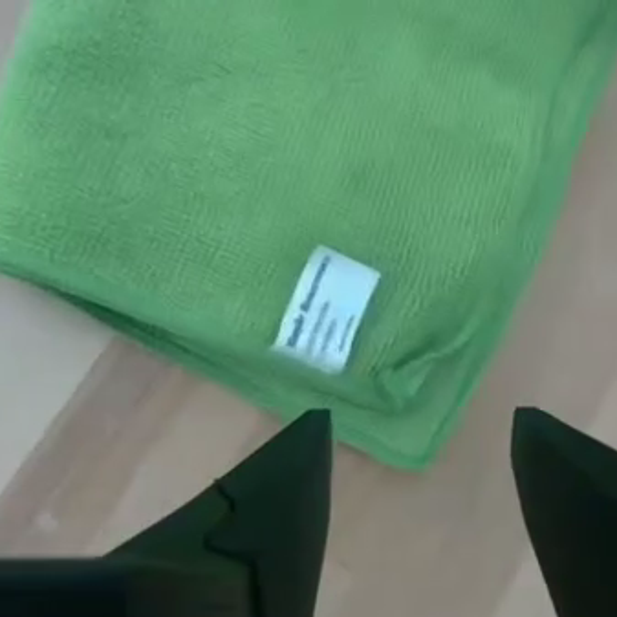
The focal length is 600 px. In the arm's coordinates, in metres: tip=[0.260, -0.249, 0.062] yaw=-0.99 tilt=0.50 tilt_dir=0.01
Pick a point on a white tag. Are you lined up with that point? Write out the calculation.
White tag: at (335, 284)
Spot straight below the gripper: (345, 417)
Offset right in the picture ≈ -0.006 m
Offset up in the picture ≈ 0.036 m
Picture right, in the arm's axes = (cos(yaw), sin(yaw)) = (cos(-0.99), sin(-0.99)) = (0.549, -0.836)
Picture up, in the arm's axes = (-sin(yaw), cos(yaw)) = (0.836, 0.549)
Move = offset right × picture right + offset up × picture up = -0.006 × (0.549, -0.836) + 0.036 × (0.836, 0.549) = (0.027, 0.025) m
Goal = tip + move = (0.260, -0.249) + (0.027, 0.025) = (0.287, -0.224) m
Distance to move = √(0.027² + 0.025²) = 0.037 m
Lined up (within 0.02 m)? 0.037 ≥ 0.02, so no
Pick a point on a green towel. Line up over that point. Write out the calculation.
Green towel: at (229, 136)
Spot straight below the gripper: (345, 417)
Offset right in the picture ≈ -0.034 m
Offset up in the picture ≈ 0.076 m
Picture right, in the arm's axes = (cos(yaw), sin(yaw)) = (cos(-0.99), sin(-0.99)) = (0.549, -0.836)
Picture up, in the arm's axes = (-sin(yaw), cos(yaw)) = (0.836, 0.549)
Move = offset right × picture right + offset up × picture up = -0.034 × (0.549, -0.836) + 0.076 × (0.836, 0.549) = (0.045, 0.070) m
Goal = tip + move = (0.260, -0.249) + (0.045, 0.070) = (0.305, -0.179) m
Distance to move = √(0.045² + 0.070²) = 0.083 m
Lined up before moving (within 0.02 m)? 0.083 ≥ 0.02, so no
